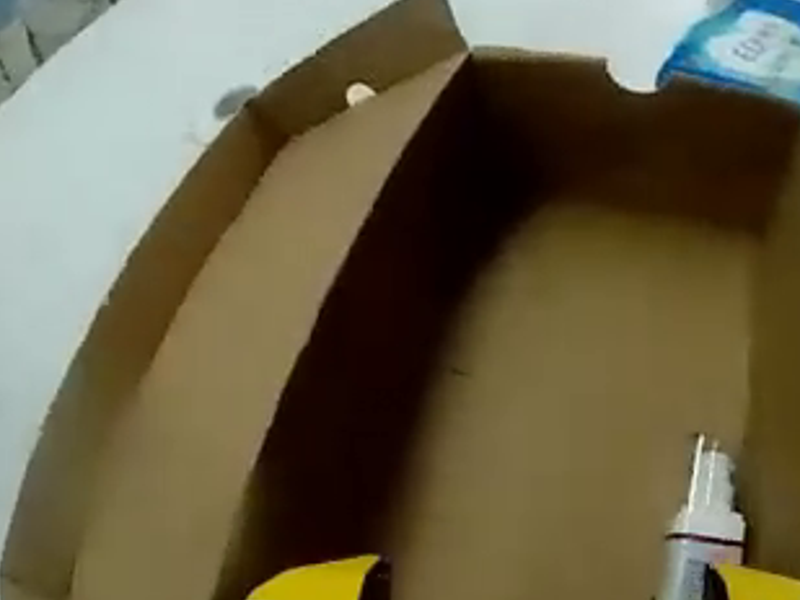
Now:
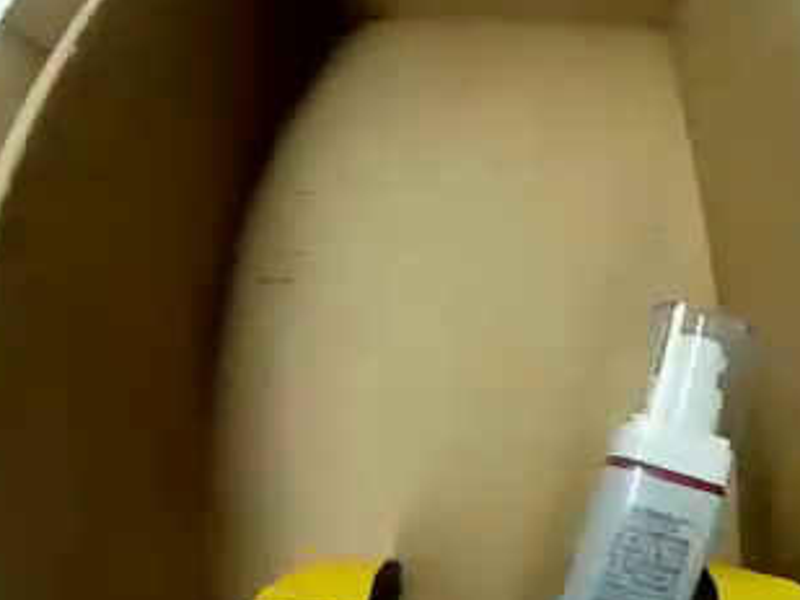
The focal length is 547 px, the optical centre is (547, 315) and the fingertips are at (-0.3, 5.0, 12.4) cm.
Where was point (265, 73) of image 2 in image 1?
[469, 214]
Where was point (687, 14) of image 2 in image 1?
[768, 231]
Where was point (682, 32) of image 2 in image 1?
[764, 242]
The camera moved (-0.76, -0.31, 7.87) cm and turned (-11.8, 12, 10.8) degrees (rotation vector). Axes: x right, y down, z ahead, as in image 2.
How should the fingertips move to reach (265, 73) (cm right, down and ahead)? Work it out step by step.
Same point in image 1: (469, 214)
Lens distortion: too large to triangulate
Depth by eye ≈ 16.0 cm
Right of the camera ≈ -9.9 cm
Down from the camera ≈ -8.5 cm
Offset = (right, down, depth) − fingertips = (-9.9, -8.5, 16.0) − (-0.3, 5.0, 12.4) = (-9.6, -13.5, 3.6) cm
Between the fingers? no
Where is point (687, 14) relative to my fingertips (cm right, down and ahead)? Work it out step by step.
Same point in image 1: (768, 231)
Lens distortion: too large to triangulate
Depth by eye ≈ 16.3 cm
Right of the camera ≈ 4.8 cm
Down from the camera ≈ -10.4 cm
Offset = (right, down, depth) − fingertips = (4.8, -10.4, 16.3) − (-0.3, 5.0, 12.4) = (5.1, -15.4, 3.9) cm
Between the fingers? no
